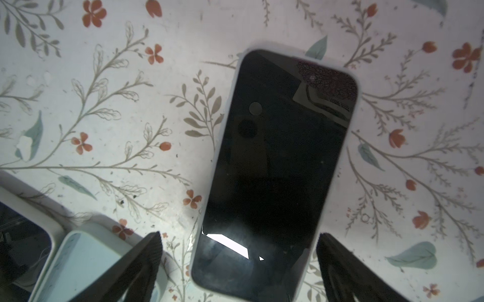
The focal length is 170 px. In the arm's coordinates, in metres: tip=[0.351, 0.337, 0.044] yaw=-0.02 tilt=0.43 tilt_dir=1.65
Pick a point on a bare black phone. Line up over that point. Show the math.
Bare black phone: at (293, 99)
Spot straight below the gripper: (239, 227)
Error right in the picture ≈ 0.032 m
Error up in the picture ≈ 0.077 m
Picture right, in the arm's axes = (cos(yaw), sin(yaw)) = (cos(-0.02), sin(-0.02)) = (1.000, -0.020)
Picture up, in the arm's axes = (-sin(yaw), cos(yaw)) = (0.020, 1.000)
Move = error right · picture right + error up · picture up = 0.032 · (1.000, -0.020) + 0.077 · (0.020, 1.000) = (0.034, 0.076) m
New position = tip + move = (0.351, 0.337) + (0.034, 0.076) = (0.385, 0.413) m
Length of the move = √(0.034² + 0.076²) = 0.083 m
Lined up before moving (within 0.02 m)? 0.083 ≥ 0.02, so no
